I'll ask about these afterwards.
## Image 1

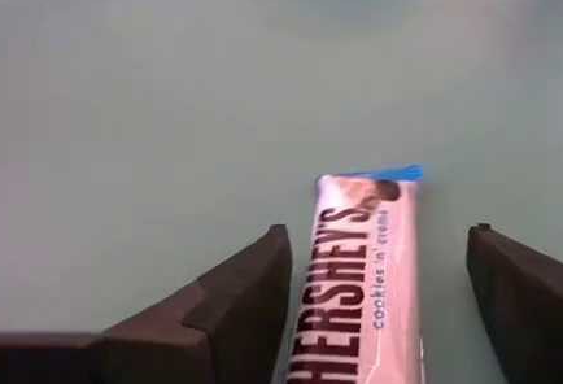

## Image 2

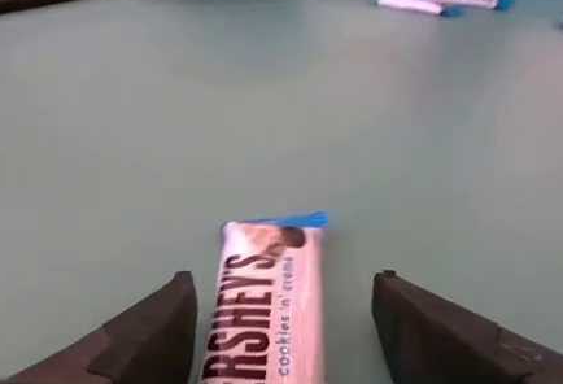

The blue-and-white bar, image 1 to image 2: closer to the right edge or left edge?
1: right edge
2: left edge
2: left edge
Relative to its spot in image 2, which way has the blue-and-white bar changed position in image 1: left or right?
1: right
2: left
1: right
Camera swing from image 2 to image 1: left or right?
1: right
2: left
2: left
